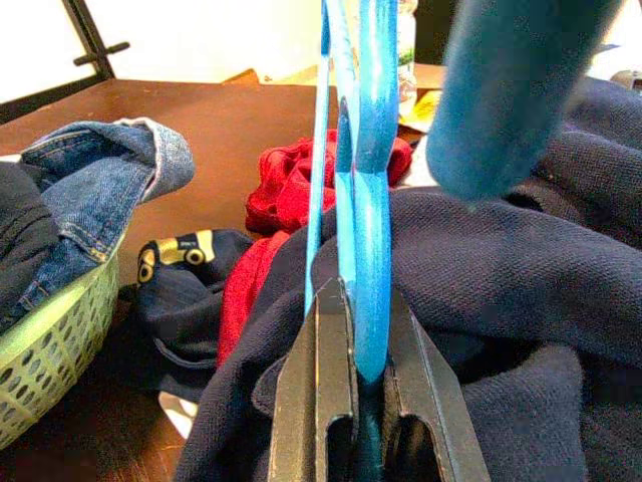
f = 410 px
Distance of the point at x=287, y=243 from the lens, in cm?
Around 14.5 cm
Let me know the depth of the point at x=475, y=107. (in cm)
Around 5.0 cm
From the point at x=365, y=126, how far is the point at x=475, y=107, in cm?
Around 1.7 cm
Could you estimate how far the point at x=365, y=126 is from the camera, in cm?
Around 6.1 cm
Find the depth of the point at x=581, y=218. (in cm)
Around 14.6 cm
Compare the point at x=17, y=252 with the point at x=283, y=334: which one is closer to the camera?
The point at x=283, y=334
Tell me the distance from the viewpoint to the point at x=573, y=199. (in cm)
Around 15.1 cm
